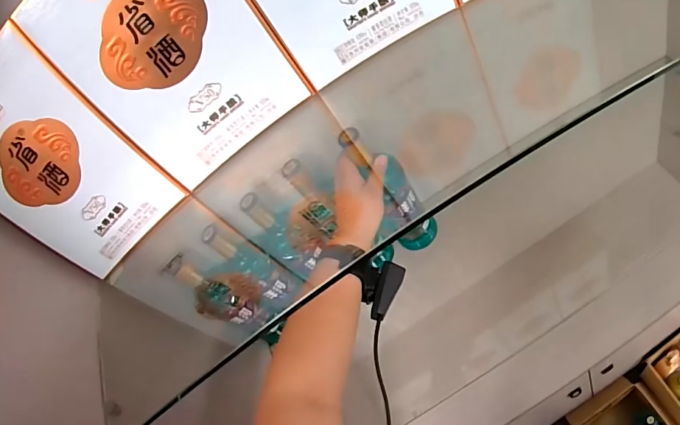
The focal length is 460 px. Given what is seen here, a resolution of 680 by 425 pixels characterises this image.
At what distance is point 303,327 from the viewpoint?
45.3 centimetres

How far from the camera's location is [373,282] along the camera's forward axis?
21.42 inches

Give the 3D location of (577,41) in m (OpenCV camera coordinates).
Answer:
(0.293, -0.237, 0.511)

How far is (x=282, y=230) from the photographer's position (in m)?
0.67

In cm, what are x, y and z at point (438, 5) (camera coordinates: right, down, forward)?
(8.6, -21.4, 42.6)

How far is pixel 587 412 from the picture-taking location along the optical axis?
115.9cm

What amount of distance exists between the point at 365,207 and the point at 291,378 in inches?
10.12

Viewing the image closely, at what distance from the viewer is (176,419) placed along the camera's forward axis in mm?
494

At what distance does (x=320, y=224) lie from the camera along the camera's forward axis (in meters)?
0.59

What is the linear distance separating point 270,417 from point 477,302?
0.70 meters

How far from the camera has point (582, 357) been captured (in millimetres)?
897

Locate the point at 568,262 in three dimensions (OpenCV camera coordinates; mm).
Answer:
(567, 123, 1028)

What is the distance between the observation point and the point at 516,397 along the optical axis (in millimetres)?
931

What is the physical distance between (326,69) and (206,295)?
1.329 ft

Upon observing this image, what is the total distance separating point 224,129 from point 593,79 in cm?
50.8

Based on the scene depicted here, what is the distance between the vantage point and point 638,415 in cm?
108.4
